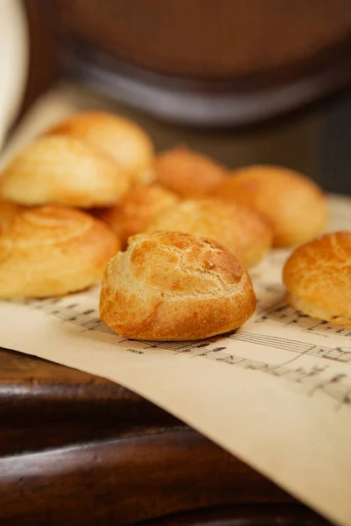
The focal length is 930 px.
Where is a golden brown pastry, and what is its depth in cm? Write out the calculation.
Position in the image: (175, 288)
Opposite edges: (102, 288), (253, 290)
Apparent size = √((253 − 102)² + (290 − 288)²) = 151 px
Actual size ≈ 5.0 cm
Distance from the camera = focal length × actual size / apparent size = 930 × 5.0 / 151 = 30.8 cm
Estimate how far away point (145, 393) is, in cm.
27.3
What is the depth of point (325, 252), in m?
0.337
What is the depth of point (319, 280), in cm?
32.7
